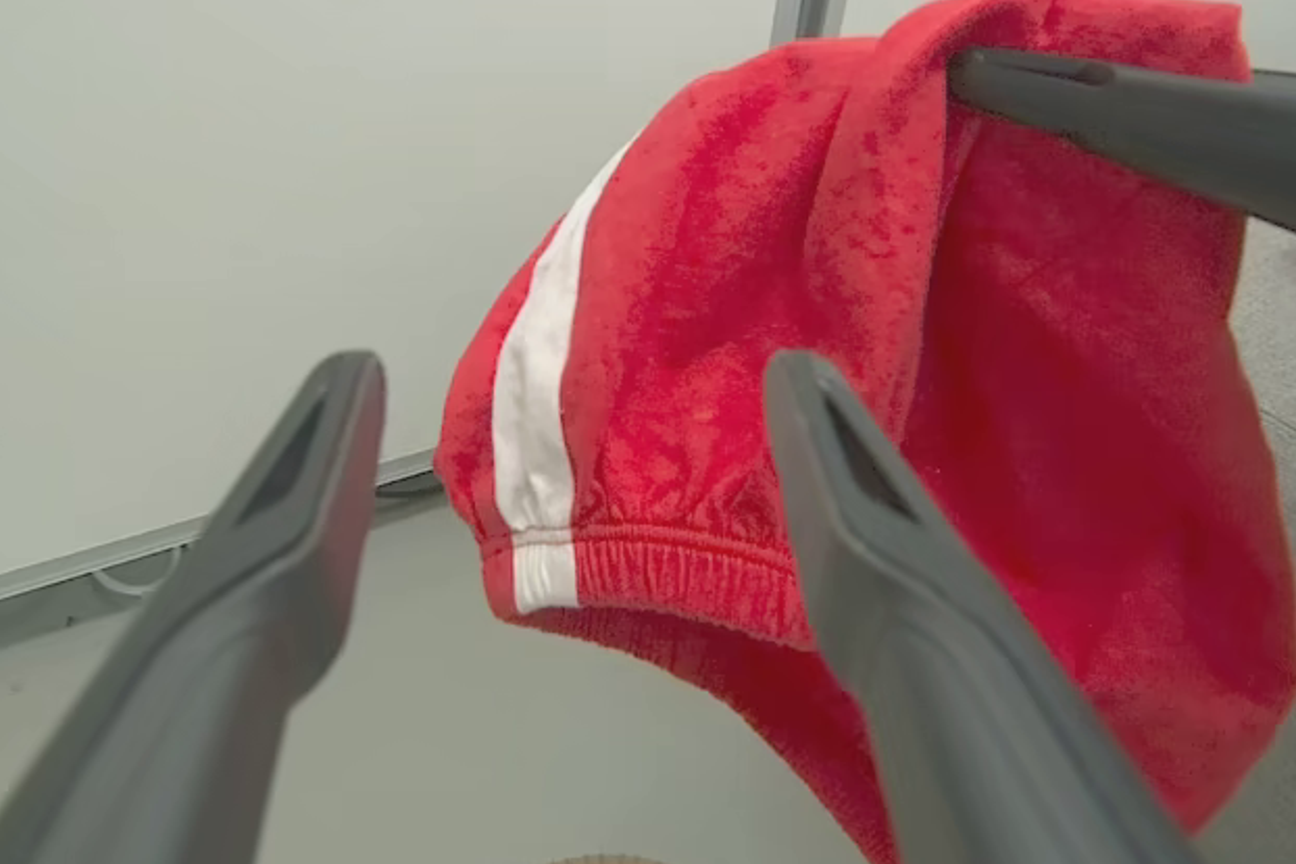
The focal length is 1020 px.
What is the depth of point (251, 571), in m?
0.08
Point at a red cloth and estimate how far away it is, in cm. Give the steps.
Pixel: (826, 213)
Edges: (441, 474), (1253, 402)
Size in the image = sqrt((1253 - 441)^2 + (474 - 402)^2) = 815 px
Real size: about 16.4 cm
Depth = focal length * real size / size in the image = 1020 * 16.4 / 815 = 20.5 cm
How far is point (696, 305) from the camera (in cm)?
20.9
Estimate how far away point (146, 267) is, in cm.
60.9
